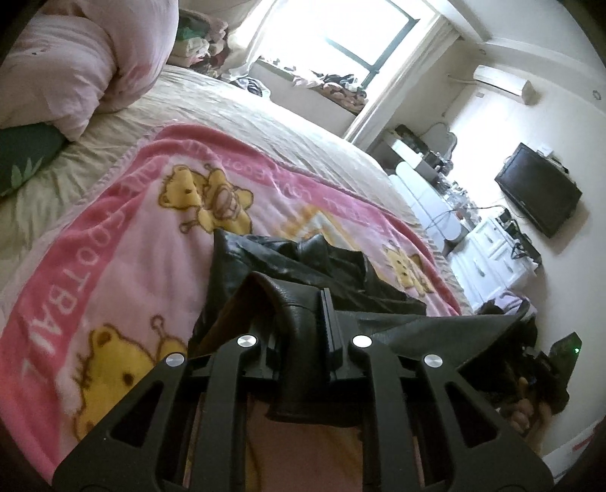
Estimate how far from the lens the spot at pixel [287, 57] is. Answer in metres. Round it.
Somewhere near 2.21 metres.
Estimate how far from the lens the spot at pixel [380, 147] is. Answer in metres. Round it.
Somewhere near 2.78 metres.
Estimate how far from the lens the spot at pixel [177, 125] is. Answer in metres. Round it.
Somewhere near 0.51 metres.
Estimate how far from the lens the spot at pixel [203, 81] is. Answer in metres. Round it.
Somewhere near 1.08 metres.
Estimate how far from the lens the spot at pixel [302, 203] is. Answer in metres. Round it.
Somewhere near 0.60 metres.
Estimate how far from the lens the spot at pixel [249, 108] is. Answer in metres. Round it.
Somewhere near 1.06 metres.
